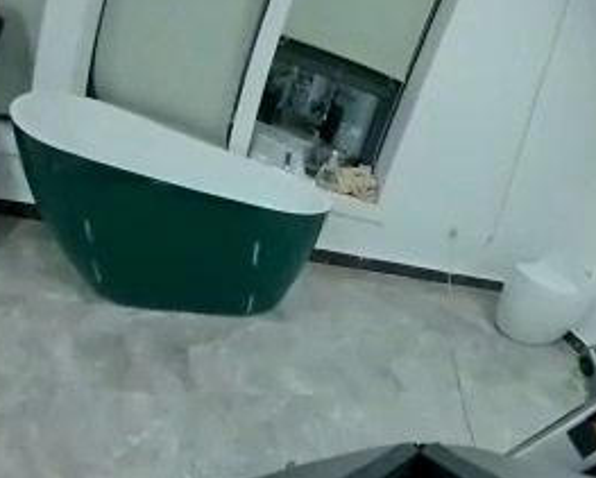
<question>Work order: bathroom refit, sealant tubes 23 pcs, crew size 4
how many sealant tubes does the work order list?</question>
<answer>23 pcs</answer>
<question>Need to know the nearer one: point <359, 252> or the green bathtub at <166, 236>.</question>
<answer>green bathtub at <166, 236></answer>
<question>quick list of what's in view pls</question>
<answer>bathtub, window with blinds, white rounded fixture, tiled floor, black baseboard</answer>
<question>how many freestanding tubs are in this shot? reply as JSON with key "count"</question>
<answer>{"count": 1}</answer>
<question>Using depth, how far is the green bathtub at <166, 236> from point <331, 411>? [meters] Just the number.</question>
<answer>0.81</answer>
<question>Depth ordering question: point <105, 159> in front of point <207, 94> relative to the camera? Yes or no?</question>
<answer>Yes</answer>
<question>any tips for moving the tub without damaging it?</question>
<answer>two-person lift, pad the glossy finish, don't drag it</answer>
